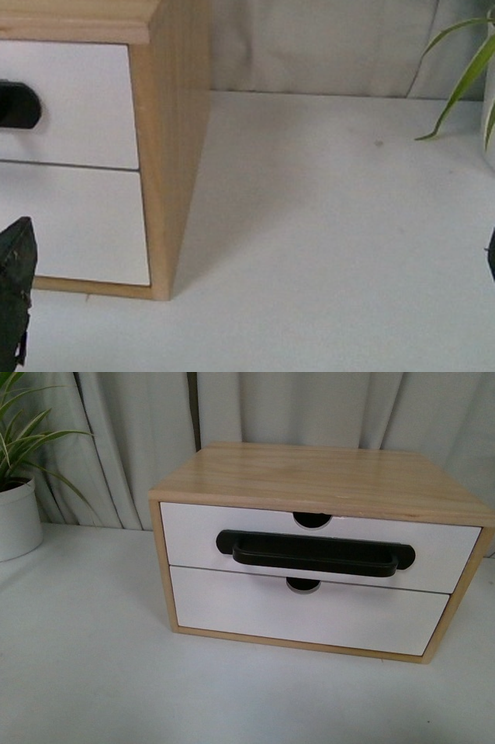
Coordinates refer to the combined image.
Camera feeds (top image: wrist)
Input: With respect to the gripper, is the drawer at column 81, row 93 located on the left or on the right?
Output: left
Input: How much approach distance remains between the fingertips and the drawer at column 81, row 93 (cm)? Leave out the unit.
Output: 18.6
